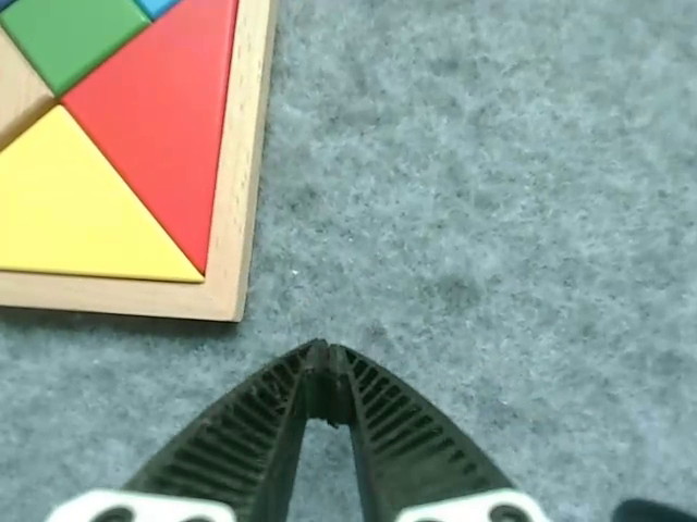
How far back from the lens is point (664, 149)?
14.2 cm.
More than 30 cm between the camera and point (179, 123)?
no
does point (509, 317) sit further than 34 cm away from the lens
no
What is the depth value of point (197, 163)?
Approximately 13.8 cm.
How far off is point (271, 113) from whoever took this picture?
15.0 cm or so.
